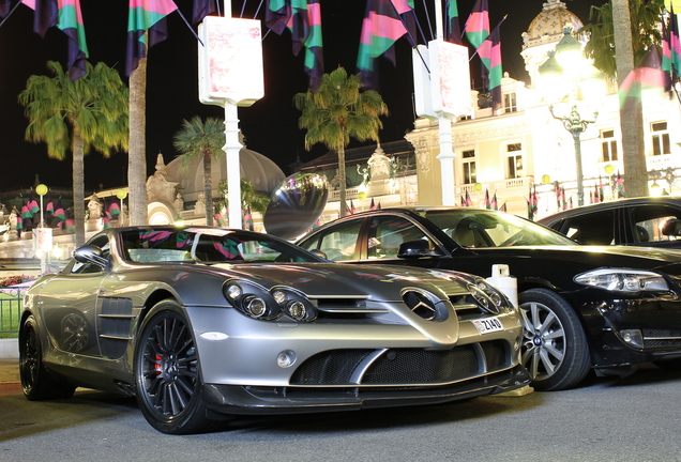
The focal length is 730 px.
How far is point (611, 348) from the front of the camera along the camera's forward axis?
191 inches

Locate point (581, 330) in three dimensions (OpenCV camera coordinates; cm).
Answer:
(164, 68, 494)

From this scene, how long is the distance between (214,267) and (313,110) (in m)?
29.1

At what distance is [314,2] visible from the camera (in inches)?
476

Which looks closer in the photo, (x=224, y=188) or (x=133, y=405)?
(x=133, y=405)

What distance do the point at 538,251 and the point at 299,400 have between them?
2.61 meters

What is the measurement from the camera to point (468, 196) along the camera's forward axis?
3738 cm

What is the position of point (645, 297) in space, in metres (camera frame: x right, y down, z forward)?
(2.04, 0.45, 4.88)

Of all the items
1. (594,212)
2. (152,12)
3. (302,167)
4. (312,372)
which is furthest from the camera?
(302,167)

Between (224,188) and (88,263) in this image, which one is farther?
(224,188)

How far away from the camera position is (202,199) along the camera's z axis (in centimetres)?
6619

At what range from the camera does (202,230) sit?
5.42 m

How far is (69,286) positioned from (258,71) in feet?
18.4

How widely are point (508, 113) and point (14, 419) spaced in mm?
35741

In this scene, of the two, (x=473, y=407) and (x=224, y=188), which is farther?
(x=224, y=188)

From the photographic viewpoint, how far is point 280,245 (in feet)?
17.9

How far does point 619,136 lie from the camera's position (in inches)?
1346

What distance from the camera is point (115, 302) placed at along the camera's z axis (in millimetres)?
4379

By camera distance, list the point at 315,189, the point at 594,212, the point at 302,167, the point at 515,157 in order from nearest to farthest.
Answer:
the point at 594,212, the point at 315,189, the point at 515,157, the point at 302,167

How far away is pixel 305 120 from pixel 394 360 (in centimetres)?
3016

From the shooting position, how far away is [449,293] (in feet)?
13.3

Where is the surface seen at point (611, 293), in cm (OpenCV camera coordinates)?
(182, 42, 489)

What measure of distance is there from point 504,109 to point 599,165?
255 inches
